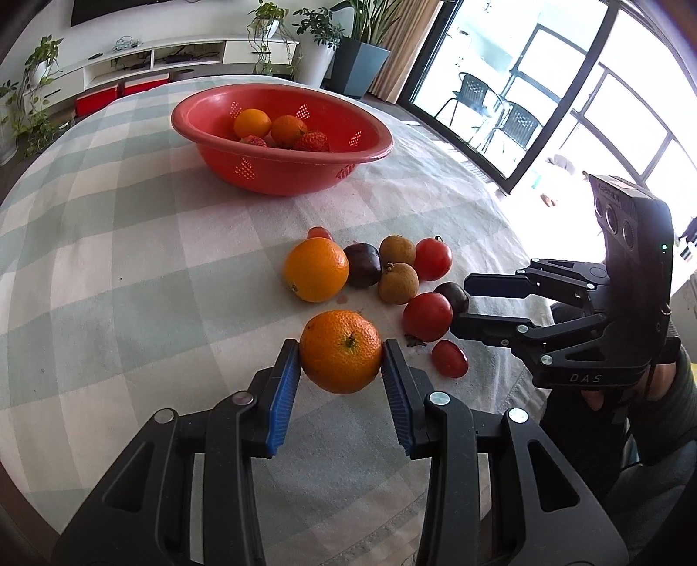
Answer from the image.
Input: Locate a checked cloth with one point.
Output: column 130, row 261
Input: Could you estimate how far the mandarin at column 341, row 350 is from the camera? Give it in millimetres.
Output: 106 millimeters
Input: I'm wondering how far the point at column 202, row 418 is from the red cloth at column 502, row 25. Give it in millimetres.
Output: No red cloth in view, so I can't say.
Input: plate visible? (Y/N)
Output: N
